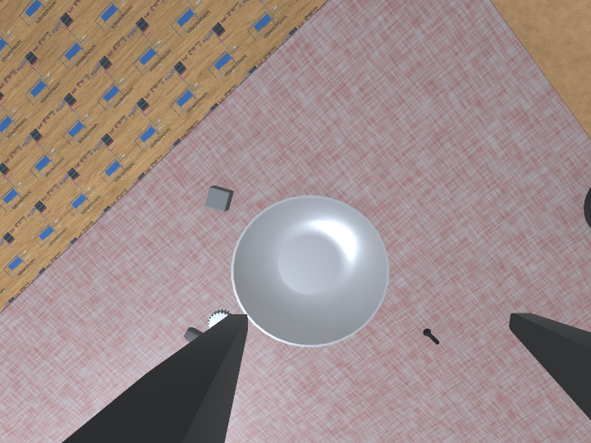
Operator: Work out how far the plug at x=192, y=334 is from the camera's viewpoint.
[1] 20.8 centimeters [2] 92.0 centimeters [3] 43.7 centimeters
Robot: 3
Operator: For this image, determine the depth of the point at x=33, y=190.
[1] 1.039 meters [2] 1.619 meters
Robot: 1
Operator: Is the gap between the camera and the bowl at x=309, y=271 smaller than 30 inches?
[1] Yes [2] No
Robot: 1
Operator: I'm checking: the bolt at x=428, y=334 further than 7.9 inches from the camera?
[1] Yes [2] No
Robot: 1
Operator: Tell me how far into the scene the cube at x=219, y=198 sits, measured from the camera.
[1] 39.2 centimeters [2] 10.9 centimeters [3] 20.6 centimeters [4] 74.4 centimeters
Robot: 1
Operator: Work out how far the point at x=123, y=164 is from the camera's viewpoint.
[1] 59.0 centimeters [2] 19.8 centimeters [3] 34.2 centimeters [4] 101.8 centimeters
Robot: 4
